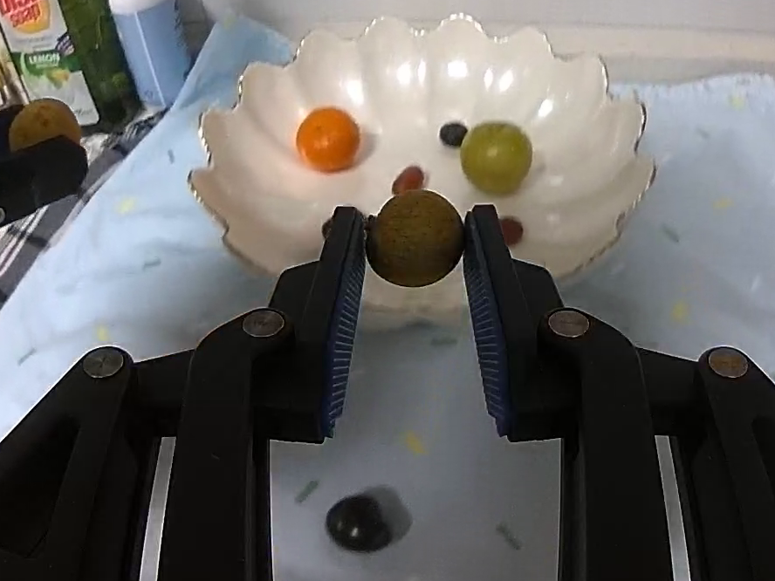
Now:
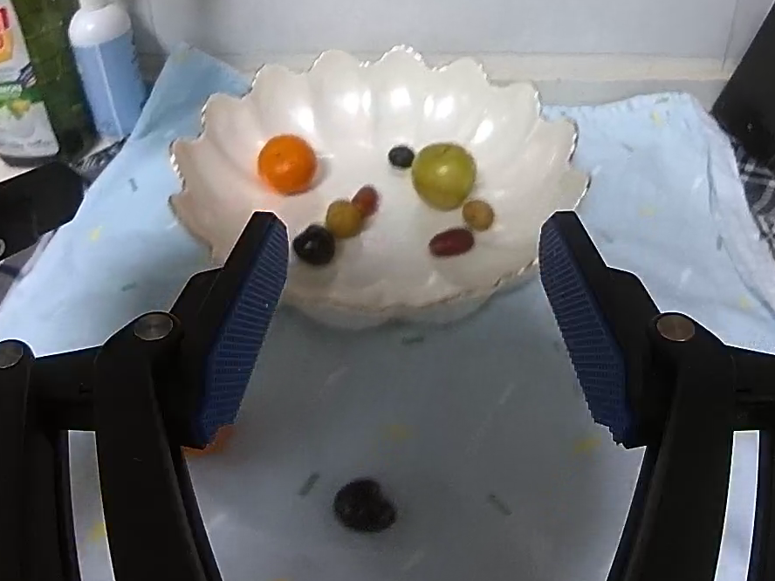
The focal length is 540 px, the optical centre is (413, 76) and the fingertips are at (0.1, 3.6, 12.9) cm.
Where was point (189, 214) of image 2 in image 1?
[210, 189]
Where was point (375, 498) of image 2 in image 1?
[371, 517]
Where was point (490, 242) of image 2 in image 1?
[542, 234]
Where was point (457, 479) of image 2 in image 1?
[469, 503]
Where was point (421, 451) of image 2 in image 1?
[437, 468]
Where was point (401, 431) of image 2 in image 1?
[418, 444]
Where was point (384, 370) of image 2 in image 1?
[407, 374]
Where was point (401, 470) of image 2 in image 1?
[411, 487]
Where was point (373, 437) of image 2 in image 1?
[386, 448]
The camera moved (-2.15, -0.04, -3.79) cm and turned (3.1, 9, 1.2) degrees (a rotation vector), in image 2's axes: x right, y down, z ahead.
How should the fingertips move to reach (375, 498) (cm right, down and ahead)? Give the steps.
Match in image 1: (371, 517)
Lens distortion: large, but it mostly cancels out here
With the camera's turn undone = (371, 517) rotated by (-3.1, -9, -1.2) degrees = (290, 582)
Parallax in x = 290 − 375 = -85 px
Pixels from centre = 290 − 413 = -123 px
Depth = (focal length × move right − pixels from centre × move ahead) ÷ parallax = (540 × (-2.15) − (-123) × (-3.79)) ÷ (-85) = (-1161 − 466.17) ÷ (-85) = -1627.17 ÷ (-85) = 19.1 cm
Right of the camera ≈ -1.8 cm
Down from the camera ≈ 19.4 cm
Offset = (right, down, depth) − fingertips = (-1.8, 19.4, 19.1) − (0.1, 3.6, 12.9) = (-1.9, 15.8, 6.2) cm
Between the fingers? no
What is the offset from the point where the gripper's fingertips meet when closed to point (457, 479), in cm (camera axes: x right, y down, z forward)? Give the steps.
Match in image 1: (469, 503)
Lens distortion: too large to triangulate
Depth ≈ 21.5 cm
Right of the camera ≈ 2.2 cm
Down from the camera ≈ 20.3 cm
Offset = (right, down, depth) − fingertips = (2.2, 20.3, 21.5) − (0.1, 3.6, 12.9) = (2.1, 16.7, 8.6) cm
Between the fingers? no
